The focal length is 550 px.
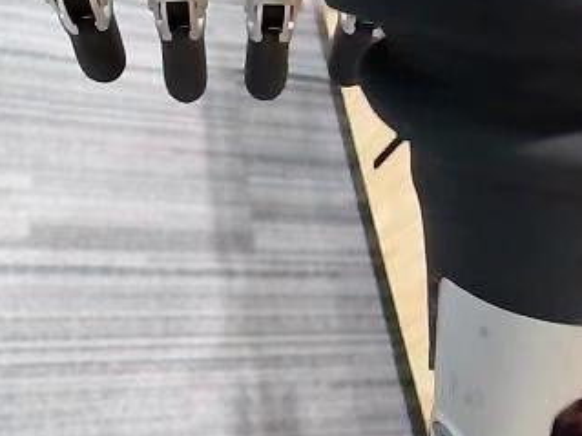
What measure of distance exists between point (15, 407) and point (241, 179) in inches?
14.82

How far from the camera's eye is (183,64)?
0.182 m

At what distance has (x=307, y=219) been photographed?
735 mm

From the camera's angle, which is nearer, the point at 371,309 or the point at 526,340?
the point at 526,340

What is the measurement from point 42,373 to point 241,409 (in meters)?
0.211

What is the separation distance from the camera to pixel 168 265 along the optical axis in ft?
2.073

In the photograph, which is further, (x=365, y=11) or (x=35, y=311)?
(x=35, y=311)

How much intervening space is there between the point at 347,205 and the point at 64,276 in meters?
0.383

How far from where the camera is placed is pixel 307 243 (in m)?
0.718

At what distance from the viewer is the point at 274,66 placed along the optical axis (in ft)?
0.601

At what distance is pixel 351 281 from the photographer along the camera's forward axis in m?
0.715

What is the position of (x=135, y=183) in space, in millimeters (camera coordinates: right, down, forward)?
(-192, -43, 667)

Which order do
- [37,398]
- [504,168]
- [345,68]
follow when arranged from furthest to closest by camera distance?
[37,398] → [345,68] → [504,168]

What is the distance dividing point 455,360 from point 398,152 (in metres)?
0.565

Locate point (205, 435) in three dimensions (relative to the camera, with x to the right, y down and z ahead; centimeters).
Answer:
(-9.0, 22.6, 56.5)

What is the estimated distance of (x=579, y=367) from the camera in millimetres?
75

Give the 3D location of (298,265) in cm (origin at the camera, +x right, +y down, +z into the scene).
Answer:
(0.8, 6.0, 69.7)

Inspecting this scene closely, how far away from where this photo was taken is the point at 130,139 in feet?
2.273

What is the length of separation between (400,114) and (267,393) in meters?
0.577

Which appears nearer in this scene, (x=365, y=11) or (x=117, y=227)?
(x=365, y=11)

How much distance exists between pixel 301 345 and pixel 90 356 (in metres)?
0.240

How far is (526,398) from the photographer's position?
7.9 centimetres

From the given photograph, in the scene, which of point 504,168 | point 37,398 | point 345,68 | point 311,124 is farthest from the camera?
point 311,124
